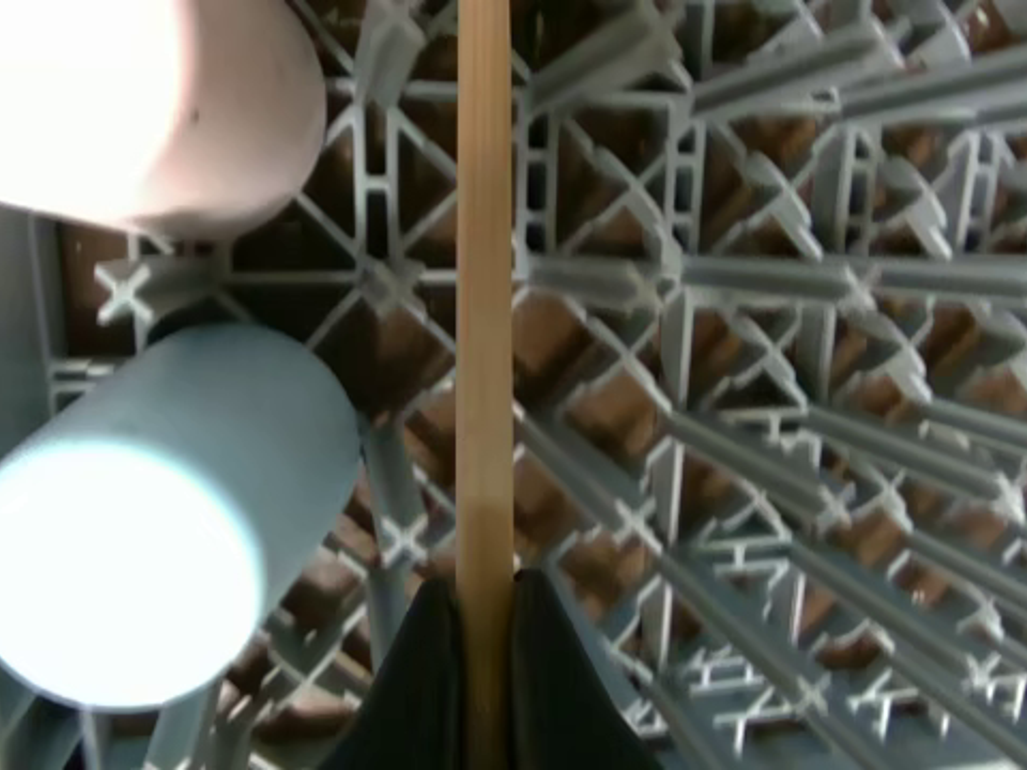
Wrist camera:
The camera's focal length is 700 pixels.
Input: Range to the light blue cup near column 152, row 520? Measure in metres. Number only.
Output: 0.124
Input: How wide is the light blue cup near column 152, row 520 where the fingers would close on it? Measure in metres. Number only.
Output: 0.055
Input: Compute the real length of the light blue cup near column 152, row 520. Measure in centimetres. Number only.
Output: 10.1
